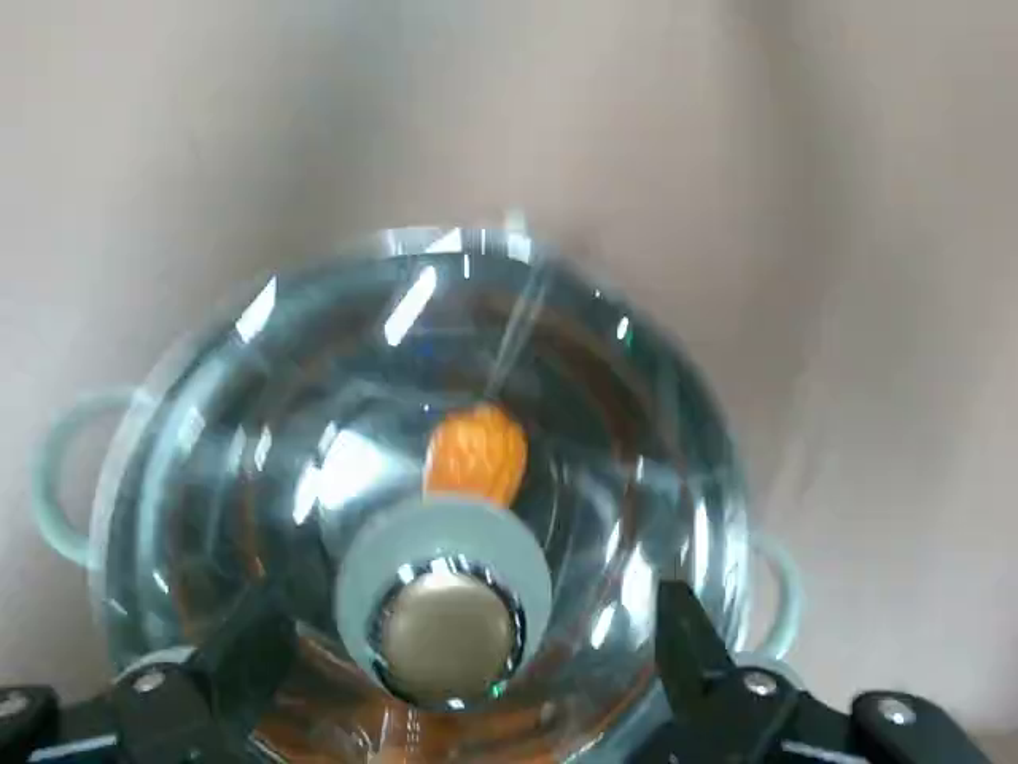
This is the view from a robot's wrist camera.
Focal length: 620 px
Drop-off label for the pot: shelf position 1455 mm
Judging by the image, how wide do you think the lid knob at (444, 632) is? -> 4.3 cm
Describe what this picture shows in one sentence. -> A robot gripper is positioned over a pot with pale green handles and a clear lid, through which an orange item can be seen, on a plain light-coloured surface.
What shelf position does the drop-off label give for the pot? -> 1455 mm
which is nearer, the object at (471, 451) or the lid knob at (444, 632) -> The lid knob
